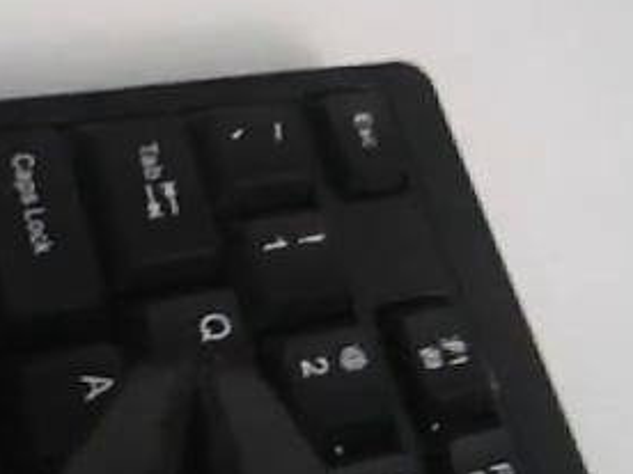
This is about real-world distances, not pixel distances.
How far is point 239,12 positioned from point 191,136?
47mm

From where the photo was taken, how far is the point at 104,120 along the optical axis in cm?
16.5

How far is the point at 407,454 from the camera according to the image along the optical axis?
16.5cm

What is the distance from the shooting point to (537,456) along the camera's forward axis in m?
0.173

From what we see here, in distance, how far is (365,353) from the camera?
6.54 inches

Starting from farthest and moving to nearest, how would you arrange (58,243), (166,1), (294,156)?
(166,1) > (294,156) > (58,243)

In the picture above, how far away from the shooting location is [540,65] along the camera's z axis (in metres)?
0.236

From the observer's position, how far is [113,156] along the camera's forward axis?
0.162 metres

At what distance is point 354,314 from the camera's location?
170 mm

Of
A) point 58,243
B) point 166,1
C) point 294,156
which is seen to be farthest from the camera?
point 166,1

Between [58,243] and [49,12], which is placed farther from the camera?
[49,12]

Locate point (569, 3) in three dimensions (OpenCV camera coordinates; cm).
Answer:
(5.3, -5.0, 24.7)

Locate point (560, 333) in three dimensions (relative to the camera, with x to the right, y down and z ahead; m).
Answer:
(0.043, 0.017, 0.212)

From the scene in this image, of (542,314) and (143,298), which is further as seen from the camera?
(542,314)

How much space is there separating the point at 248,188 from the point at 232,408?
2.77 inches

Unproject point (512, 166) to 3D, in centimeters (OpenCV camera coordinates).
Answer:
(3.7, -1.4, 22.2)

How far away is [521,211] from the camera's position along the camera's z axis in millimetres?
219

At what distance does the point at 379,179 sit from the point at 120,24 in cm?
5.4

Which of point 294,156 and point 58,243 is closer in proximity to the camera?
point 58,243

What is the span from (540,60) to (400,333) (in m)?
0.089

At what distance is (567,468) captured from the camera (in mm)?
175

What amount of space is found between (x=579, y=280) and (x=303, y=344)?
0.075 meters
